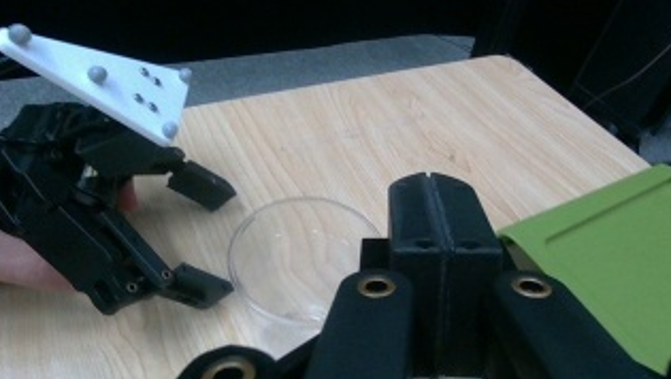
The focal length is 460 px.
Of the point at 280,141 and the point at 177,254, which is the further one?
the point at 280,141

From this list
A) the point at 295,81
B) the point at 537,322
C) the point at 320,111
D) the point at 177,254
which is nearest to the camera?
the point at 537,322

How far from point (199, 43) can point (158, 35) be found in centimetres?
10.7

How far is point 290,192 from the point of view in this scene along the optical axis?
367 millimetres

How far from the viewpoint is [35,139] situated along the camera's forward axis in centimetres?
22.0

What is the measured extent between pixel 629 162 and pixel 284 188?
13.52 inches

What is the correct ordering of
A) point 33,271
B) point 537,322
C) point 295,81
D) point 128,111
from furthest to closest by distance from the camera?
point 295,81, point 33,271, point 128,111, point 537,322

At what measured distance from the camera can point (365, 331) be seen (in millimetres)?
62

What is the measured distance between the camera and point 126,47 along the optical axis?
50.54 inches

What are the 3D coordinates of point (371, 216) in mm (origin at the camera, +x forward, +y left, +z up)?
(357, -29, -21)

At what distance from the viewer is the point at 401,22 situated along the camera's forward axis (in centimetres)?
155.8

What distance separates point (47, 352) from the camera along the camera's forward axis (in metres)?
0.261

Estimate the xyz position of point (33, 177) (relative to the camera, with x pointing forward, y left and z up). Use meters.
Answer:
(0.215, 0.131, 0.005)

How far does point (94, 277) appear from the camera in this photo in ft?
0.746

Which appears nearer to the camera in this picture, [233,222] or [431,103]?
[233,222]

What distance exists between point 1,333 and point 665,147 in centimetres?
186.3

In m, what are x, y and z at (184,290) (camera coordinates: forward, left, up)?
(0.258, 0.081, -0.055)

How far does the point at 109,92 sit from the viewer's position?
19.7 cm

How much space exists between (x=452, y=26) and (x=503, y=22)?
0.314 meters

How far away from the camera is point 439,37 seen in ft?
5.855

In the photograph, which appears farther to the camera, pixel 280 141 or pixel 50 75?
pixel 280 141

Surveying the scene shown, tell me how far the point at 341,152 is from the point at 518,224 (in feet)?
0.781

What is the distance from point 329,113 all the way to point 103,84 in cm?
26.1
